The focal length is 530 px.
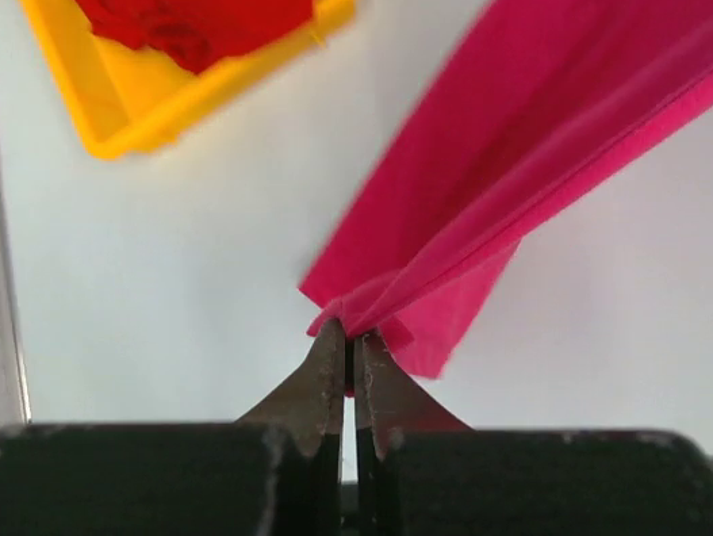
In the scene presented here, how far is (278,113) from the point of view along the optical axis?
0.438 m

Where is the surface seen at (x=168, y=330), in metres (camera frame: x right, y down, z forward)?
(-0.167, 0.055, 0.463)

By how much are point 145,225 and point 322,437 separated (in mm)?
444

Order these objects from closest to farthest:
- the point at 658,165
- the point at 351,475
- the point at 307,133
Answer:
the point at 351,475 < the point at 658,165 < the point at 307,133

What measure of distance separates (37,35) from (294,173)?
0.796 ft

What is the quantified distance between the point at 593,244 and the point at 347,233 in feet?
0.600

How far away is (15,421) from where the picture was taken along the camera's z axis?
20.16 inches

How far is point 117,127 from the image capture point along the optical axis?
44.5cm

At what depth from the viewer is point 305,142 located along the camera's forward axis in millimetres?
432

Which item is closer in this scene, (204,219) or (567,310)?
(567,310)

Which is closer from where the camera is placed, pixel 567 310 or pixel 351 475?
pixel 351 475

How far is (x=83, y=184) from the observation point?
1.600 ft

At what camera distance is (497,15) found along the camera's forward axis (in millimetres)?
378

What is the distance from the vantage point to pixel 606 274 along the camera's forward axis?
1.228 ft

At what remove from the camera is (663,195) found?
0.365m

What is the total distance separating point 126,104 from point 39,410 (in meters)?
0.302

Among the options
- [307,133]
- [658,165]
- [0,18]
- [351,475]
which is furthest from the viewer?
[0,18]

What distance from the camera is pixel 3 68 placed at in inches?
20.25

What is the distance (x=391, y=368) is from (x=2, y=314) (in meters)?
0.547

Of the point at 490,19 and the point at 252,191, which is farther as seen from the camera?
the point at 252,191

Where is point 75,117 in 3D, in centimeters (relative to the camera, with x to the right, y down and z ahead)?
(-22.8, -12.2, 42.2)

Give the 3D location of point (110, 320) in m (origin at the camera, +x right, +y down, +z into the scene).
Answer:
(-0.226, 0.047, 0.480)

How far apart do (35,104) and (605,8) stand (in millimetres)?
502
